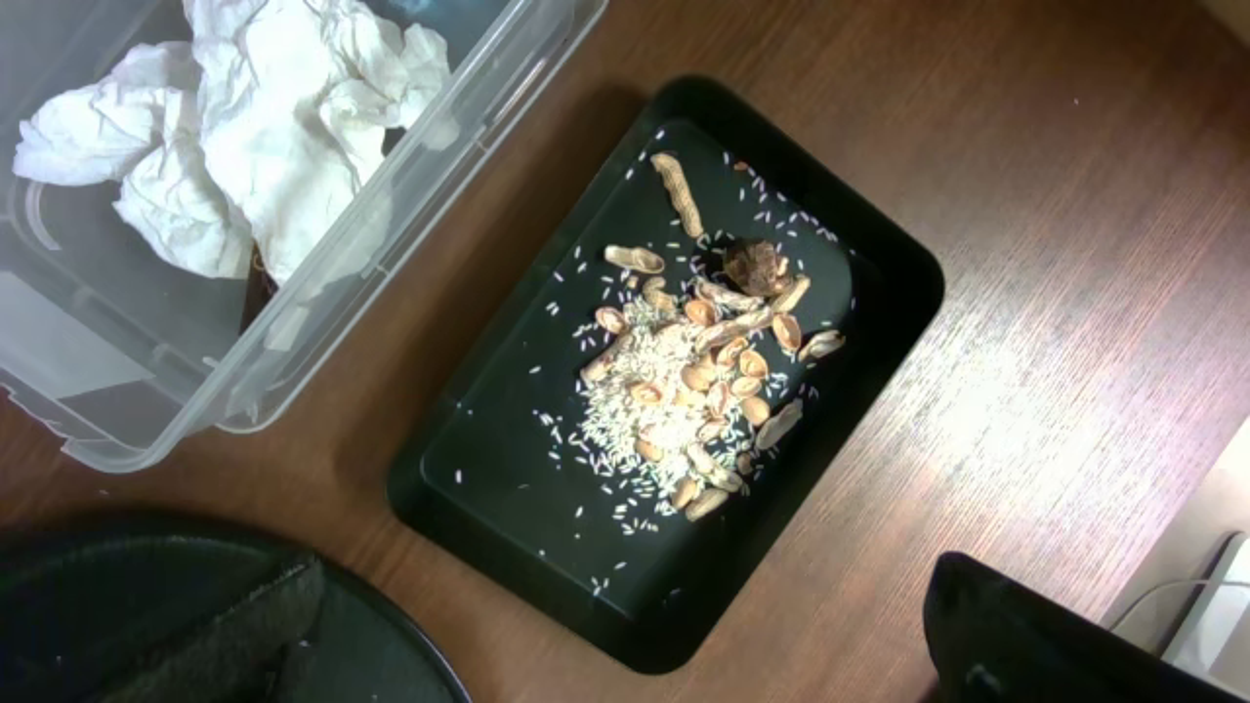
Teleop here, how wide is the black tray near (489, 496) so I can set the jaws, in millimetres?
Roughly 195 mm.
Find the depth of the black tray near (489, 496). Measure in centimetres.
Roughly 35.7 cm.
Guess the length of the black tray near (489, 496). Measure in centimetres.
Roughly 27.8 cm.
